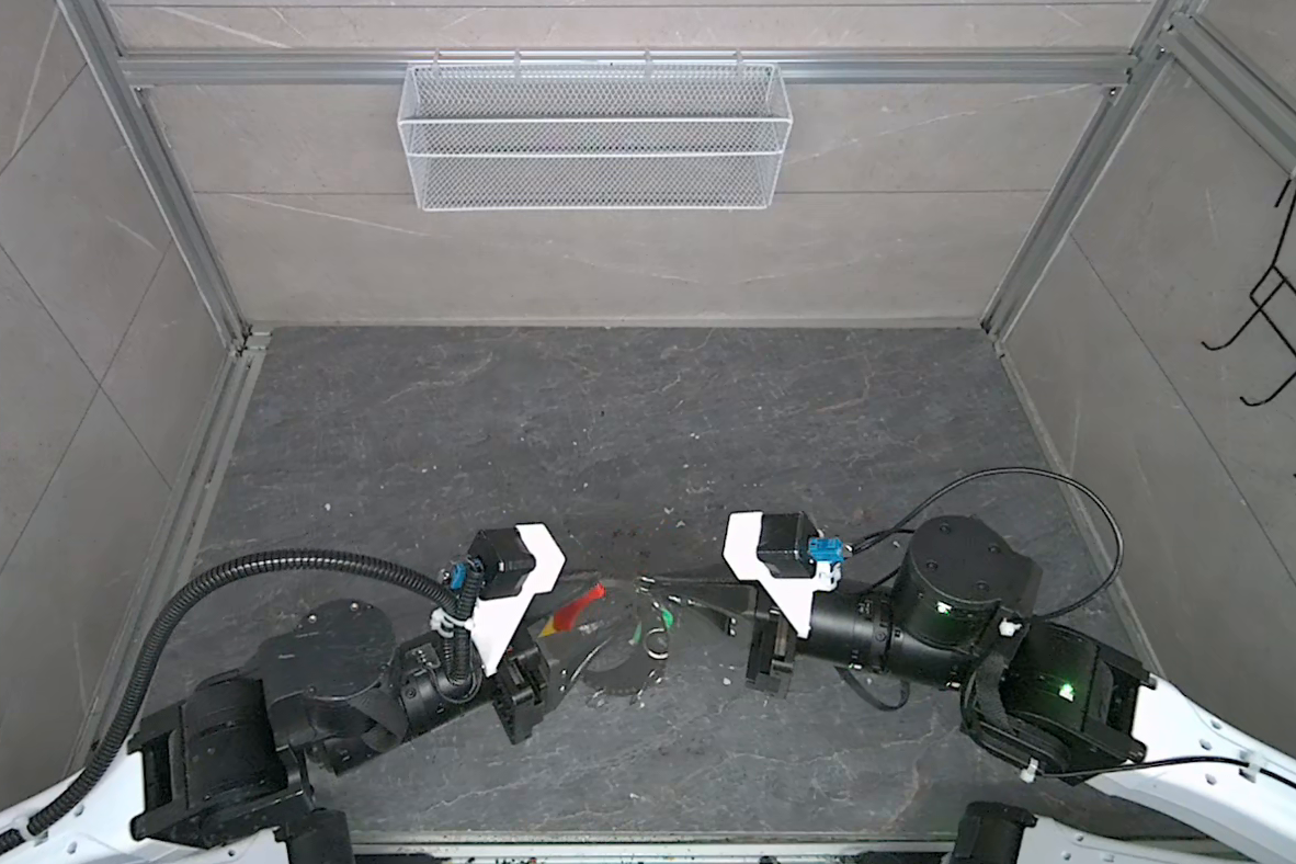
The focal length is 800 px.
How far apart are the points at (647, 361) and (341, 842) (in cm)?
73.2
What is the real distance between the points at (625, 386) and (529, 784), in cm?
54.5
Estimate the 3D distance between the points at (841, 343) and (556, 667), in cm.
87.3
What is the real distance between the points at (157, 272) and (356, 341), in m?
0.283
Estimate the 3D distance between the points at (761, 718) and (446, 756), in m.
0.336
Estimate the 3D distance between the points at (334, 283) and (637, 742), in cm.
77.6
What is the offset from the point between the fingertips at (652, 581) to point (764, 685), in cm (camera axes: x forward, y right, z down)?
-3.6, 7.0, 6.0
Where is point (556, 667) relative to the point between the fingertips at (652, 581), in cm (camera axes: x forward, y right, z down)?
-7.6, -6.6, 3.4
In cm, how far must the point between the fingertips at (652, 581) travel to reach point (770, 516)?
12.8
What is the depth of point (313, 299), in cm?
124.3
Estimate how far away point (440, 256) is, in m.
1.162
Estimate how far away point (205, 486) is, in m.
1.076
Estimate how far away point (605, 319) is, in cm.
126.5
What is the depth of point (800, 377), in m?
1.171
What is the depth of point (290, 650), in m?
0.415
